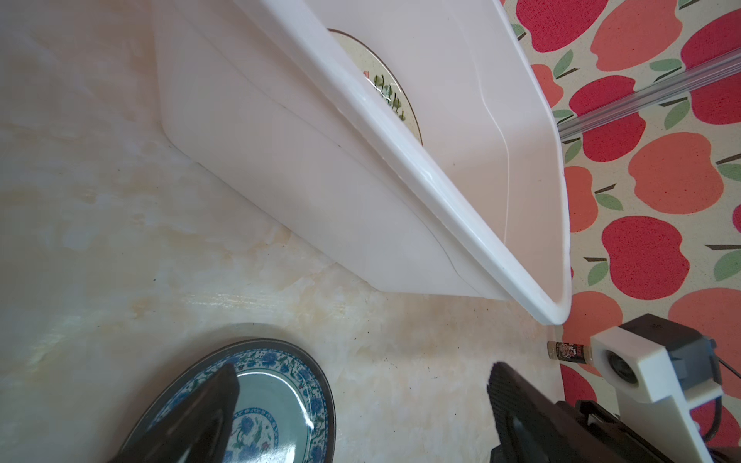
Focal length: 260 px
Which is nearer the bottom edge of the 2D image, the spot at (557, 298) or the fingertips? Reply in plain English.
The fingertips are nearer the bottom of the 2D image than the spot at (557, 298).

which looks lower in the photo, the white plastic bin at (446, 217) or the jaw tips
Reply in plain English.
The jaw tips are lower in the photo.

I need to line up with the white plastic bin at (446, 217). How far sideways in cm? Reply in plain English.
Maybe 3.7 cm right.

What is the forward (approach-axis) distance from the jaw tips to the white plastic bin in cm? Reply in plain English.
The white plastic bin: 4.7 cm.

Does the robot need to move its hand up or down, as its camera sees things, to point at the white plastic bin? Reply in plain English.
Should be up.

